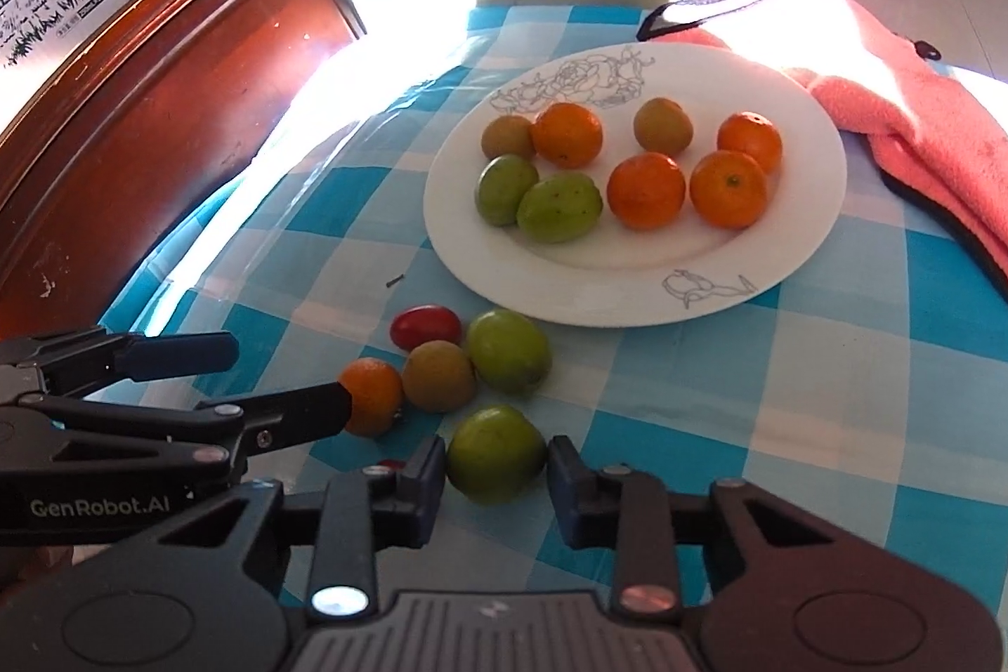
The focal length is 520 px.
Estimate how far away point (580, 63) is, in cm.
29.1
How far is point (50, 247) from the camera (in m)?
0.28
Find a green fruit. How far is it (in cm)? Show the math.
Location: (507, 350)
Opposite edges: (467, 329), (547, 376)
Apparent span = sqrt((547 - 467)^2 + (376 - 329)^2) = 93 px
Physical span: about 3.5 cm
Depth = focal length * physical span / apparent span = 520 * 3.5 / 93 = 19.6 cm
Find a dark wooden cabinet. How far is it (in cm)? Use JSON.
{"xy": [128, 147], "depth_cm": 31.2}
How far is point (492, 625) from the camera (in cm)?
5.3
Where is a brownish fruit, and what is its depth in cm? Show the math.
Location: (438, 376)
Opposite edges: (430, 341), (446, 412)
Apparent span = sqrt((446 - 430)^2 + (412 - 341)^2) = 73 px
Physical span: about 2.7 cm
Depth = focal length * physical span / apparent span = 520 * 2.7 / 73 = 19.2 cm
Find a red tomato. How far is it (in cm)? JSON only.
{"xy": [424, 327], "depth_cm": 21.3}
